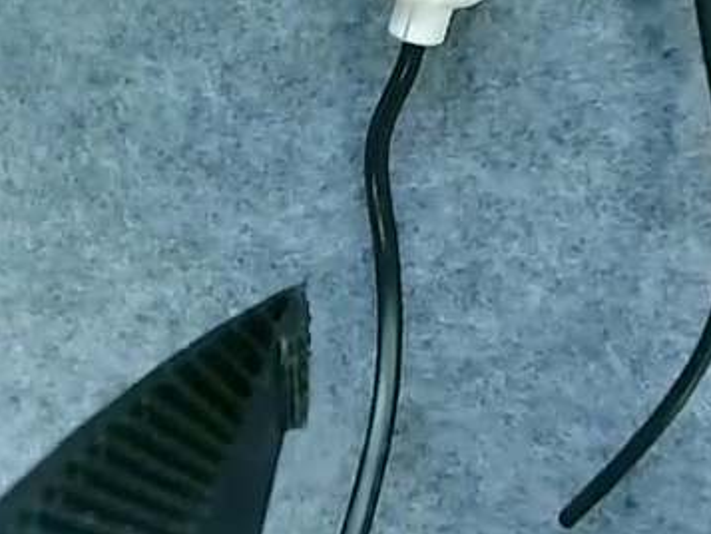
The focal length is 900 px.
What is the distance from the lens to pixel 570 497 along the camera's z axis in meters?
0.20

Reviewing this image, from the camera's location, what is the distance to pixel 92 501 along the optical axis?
0.305ft

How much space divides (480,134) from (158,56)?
8.1 cm

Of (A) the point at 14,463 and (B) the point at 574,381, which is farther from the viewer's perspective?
(A) the point at 14,463

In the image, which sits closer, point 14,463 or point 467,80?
point 467,80

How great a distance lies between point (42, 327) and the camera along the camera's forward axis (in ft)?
0.80

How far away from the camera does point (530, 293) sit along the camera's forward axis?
0.20 metres

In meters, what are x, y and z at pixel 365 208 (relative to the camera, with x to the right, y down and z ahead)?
(0.002, -0.013, 0.203)

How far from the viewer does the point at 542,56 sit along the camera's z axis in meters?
0.18

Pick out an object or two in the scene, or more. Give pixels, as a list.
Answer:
- black cord [385, 289]

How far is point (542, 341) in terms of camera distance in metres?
0.20

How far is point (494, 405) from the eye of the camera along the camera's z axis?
203 millimetres

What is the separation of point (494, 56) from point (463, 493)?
98mm

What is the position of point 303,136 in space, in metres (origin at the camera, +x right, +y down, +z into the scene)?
(-0.012, -0.030, 0.205)

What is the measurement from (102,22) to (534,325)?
0.12 metres

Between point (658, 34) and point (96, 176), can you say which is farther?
point (96, 176)

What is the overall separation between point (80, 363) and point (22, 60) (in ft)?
0.26

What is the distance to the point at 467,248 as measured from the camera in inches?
7.77
